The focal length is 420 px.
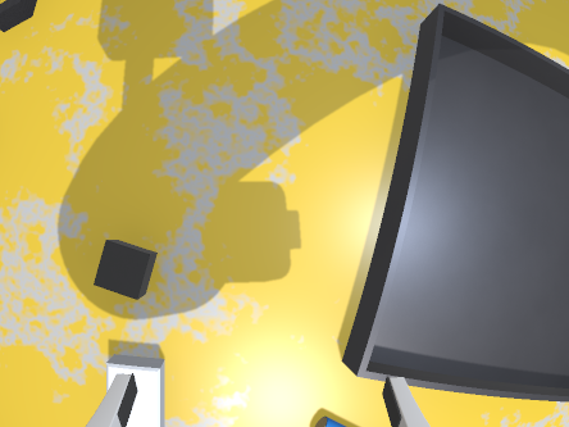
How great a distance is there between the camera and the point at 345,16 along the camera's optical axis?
24.4cm

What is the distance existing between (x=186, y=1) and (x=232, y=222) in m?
0.137

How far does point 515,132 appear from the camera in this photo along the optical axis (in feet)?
0.831

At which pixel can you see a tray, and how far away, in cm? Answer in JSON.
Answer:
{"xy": [500, 225], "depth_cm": 24.7}

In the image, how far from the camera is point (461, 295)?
9.48 inches

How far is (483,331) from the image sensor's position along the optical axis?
242mm

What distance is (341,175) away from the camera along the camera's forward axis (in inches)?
9.34

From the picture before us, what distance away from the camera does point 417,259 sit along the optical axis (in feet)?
0.780

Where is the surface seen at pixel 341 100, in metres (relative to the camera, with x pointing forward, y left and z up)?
(0.240, -0.034, 0.065)

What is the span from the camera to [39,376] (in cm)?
20.6

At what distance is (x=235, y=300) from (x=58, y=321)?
0.102 meters

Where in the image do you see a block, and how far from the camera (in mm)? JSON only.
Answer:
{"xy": [124, 268], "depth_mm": 195}

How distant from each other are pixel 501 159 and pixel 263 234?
161 mm

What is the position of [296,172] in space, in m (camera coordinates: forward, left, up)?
(0.234, -0.007, 0.023)

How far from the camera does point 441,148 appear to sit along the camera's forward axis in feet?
0.801
